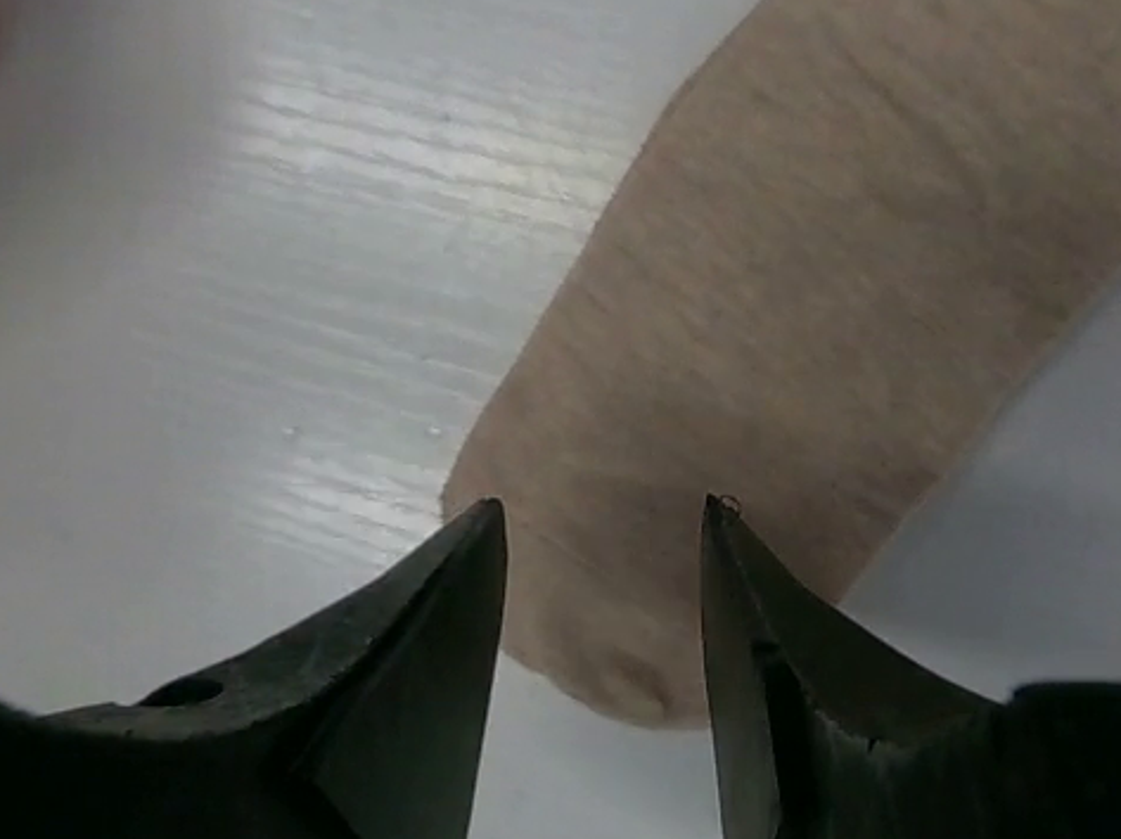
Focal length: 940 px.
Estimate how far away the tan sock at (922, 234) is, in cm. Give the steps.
True span ≈ 7.6 cm
Opposite edges: (718, 52), (1048, 347)
Apparent span = sqrt((1048 - 718)^2 + (347 - 52)^2) = 443 px
Depth = focal length * true span / apparent span = 940 * 7.6 / 443 = 16.1 cm
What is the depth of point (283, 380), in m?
0.19
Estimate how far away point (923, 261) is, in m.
0.16
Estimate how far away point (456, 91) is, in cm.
17.4
